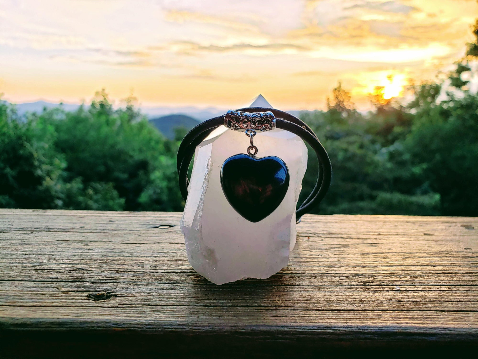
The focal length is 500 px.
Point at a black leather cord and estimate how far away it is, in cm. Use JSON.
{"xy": [282, 124], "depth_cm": 19.2}
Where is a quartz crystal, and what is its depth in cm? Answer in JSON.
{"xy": [224, 225], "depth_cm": 19.2}
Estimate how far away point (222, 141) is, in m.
0.195
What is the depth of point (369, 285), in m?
0.194
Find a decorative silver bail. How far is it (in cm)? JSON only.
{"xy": [249, 120], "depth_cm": 18.2}
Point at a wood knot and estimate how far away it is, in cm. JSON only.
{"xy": [100, 295], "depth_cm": 18.3}
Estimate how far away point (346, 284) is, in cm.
19.5
